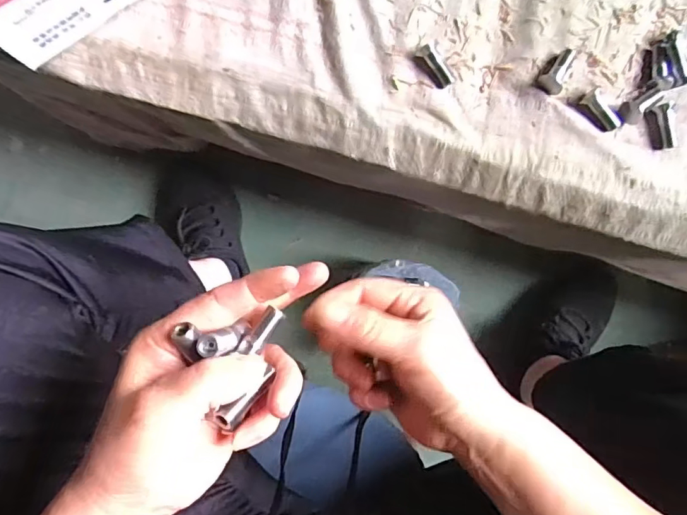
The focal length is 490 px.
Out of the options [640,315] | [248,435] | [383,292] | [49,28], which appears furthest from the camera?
[640,315]

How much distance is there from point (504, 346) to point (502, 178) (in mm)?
311

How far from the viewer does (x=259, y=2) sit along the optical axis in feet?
1.290

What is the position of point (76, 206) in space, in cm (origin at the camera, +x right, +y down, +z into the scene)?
(-36.6, -7.1, 70.4)

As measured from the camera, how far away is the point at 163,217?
693 mm

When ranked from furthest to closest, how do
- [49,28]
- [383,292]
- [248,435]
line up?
[49,28]
[383,292]
[248,435]

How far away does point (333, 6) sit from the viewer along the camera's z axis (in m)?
0.386

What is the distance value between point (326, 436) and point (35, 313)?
0.920ft

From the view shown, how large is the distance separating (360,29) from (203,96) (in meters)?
0.135

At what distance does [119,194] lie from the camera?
0.698 meters

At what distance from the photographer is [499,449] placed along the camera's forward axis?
24.1 centimetres

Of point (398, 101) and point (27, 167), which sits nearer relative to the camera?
point (398, 101)

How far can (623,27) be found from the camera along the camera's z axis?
0.382 m

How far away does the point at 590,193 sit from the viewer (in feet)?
1.252

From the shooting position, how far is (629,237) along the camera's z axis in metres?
0.402

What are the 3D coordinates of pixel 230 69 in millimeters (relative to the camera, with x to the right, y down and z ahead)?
(-87, -146, 388)

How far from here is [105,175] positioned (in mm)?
700

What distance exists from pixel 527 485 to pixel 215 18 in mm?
389

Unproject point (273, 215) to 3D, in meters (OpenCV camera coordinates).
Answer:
(-0.096, -0.058, 0.685)

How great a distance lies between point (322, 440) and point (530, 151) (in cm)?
32.8

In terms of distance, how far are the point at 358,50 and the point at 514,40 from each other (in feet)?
0.413

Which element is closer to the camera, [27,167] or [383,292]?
[383,292]
